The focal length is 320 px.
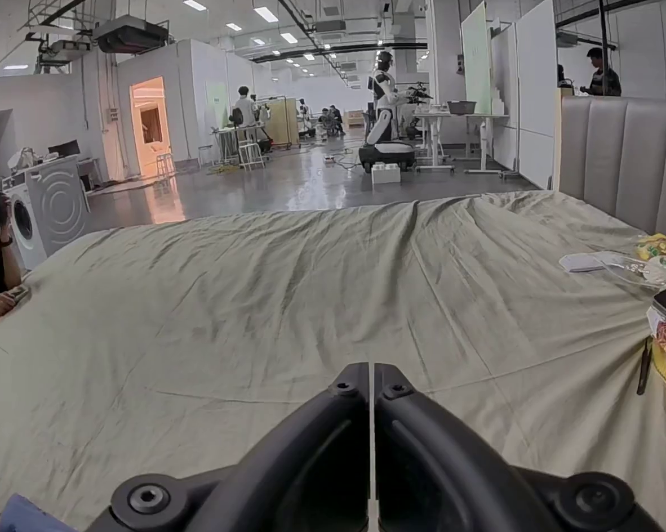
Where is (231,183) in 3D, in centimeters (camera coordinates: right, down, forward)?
(-155.1, -119.8, 457.6)

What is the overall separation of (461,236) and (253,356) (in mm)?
531

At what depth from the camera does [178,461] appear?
0.282 meters

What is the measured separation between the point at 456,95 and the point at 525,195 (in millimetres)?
5111

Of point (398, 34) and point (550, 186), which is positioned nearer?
point (550, 186)

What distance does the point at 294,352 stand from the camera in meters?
0.435

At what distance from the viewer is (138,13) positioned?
183.57 inches

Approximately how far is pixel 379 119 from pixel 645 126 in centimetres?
359.1

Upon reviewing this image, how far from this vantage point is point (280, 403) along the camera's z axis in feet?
1.165

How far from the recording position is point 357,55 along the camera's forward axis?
611.9cm

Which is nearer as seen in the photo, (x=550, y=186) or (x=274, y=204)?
(x=550, y=186)

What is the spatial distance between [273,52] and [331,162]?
153.51 inches

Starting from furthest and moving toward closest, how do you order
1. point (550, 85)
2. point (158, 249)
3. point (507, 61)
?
point (507, 61)
point (550, 85)
point (158, 249)

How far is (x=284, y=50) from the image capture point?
6.399 meters

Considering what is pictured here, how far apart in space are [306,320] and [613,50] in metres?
10.033

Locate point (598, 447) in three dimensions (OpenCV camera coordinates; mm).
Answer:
(256, 196, 213)

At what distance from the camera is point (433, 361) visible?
1.264ft

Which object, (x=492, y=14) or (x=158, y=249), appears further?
(x=492, y=14)

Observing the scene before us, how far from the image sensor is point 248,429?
0.324 metres

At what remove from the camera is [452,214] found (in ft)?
2.765

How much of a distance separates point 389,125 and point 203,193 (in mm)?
2730

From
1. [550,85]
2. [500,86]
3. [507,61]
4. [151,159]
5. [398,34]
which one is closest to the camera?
[550,85]

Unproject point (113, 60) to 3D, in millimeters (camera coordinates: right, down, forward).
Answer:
(-5432, -4580, 5408)
